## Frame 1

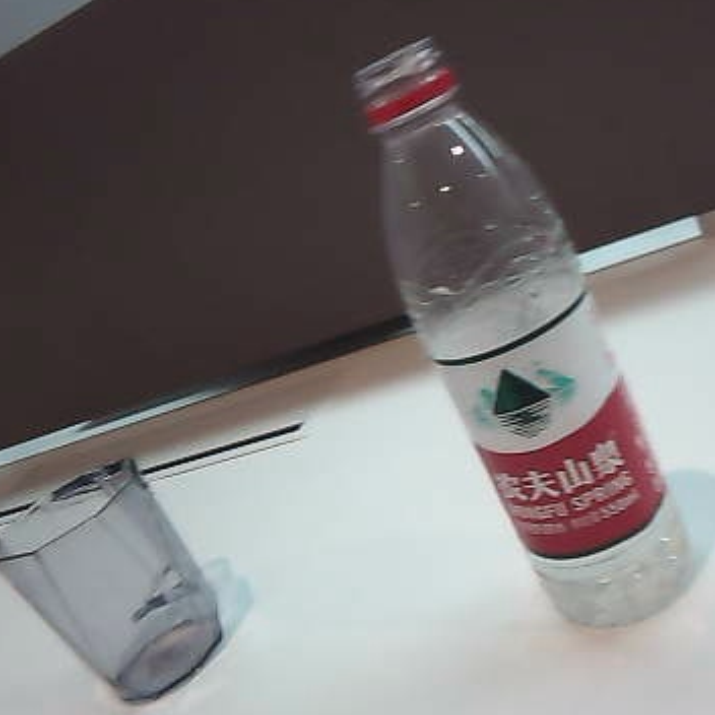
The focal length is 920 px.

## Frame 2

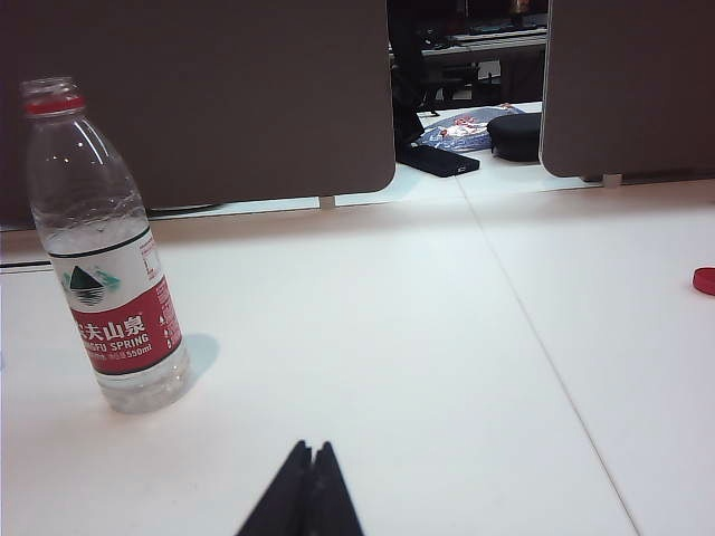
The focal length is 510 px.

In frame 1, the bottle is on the right.
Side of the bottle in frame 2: left.
